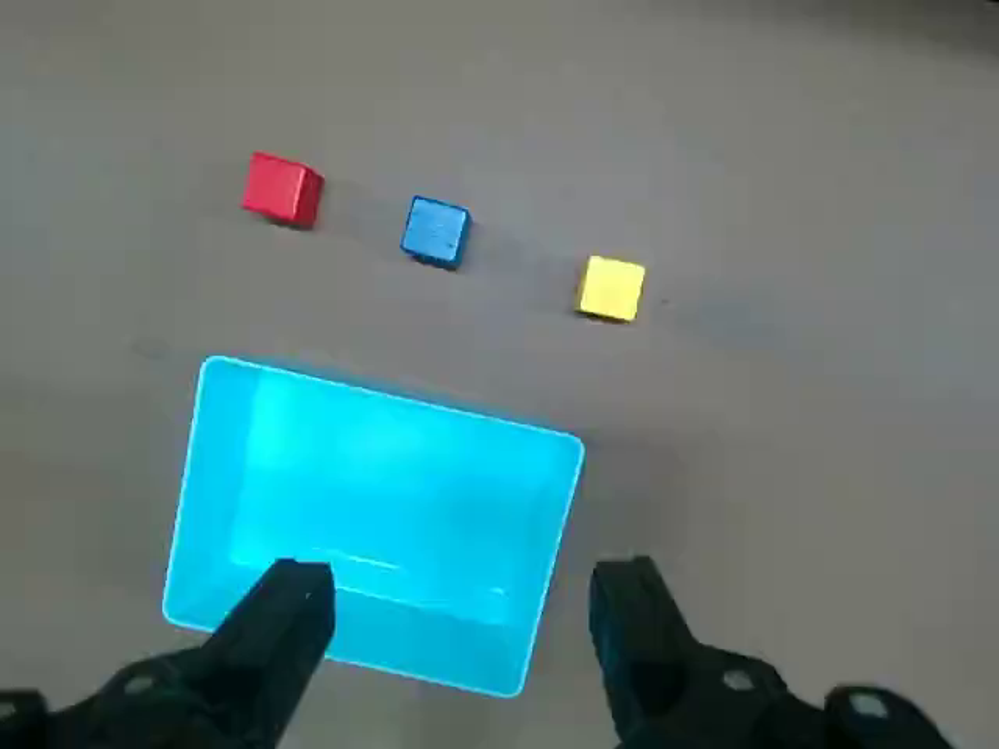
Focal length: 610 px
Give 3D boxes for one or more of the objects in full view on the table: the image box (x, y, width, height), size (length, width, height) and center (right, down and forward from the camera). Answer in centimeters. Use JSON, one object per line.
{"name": "red cube", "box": [242, 151, 81, 77], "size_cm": [5.4, 5.2, 4.8], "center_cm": [-19.2, -16.4, 54.6]}
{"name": "blue plastic bin", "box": [162, 357, 422, 341], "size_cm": [32.7, 23.1, 8.7], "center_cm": [-11.4, 13.5, 56.2]}

